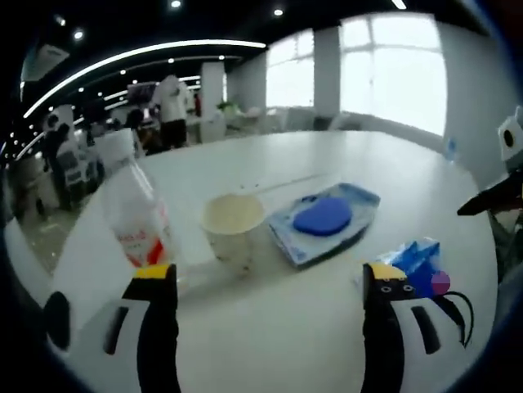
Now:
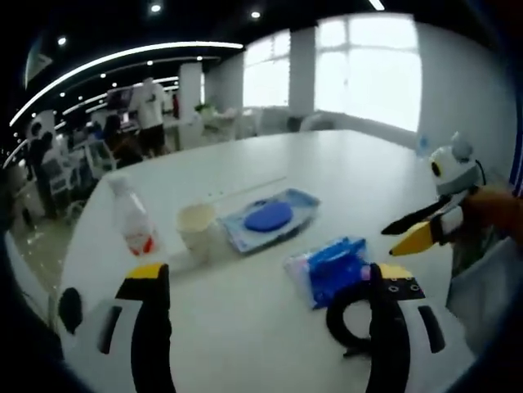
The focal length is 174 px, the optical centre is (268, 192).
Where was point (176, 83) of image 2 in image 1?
[197, 83]
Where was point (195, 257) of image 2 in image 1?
[229, 270]
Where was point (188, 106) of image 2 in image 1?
[210, 105]
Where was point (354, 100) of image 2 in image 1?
[380, 101]
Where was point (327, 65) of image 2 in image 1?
[352, 65]
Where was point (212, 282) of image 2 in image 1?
[254, 307]
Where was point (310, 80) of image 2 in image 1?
[336, 80]
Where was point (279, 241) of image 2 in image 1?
[341, 249]
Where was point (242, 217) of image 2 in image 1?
[290, 216]
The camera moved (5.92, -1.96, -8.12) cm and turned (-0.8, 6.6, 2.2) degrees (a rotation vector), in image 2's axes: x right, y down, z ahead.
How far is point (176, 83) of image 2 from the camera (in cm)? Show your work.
Match in image 1: (197, 83)
Lens distortion: too large to triangulate
Depth ≈ 461.3 cm
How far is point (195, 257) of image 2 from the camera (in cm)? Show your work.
Match in image 1: (229, 270)
Lens distortion: too large to triangulate
Depth ≈ 25.8 cm
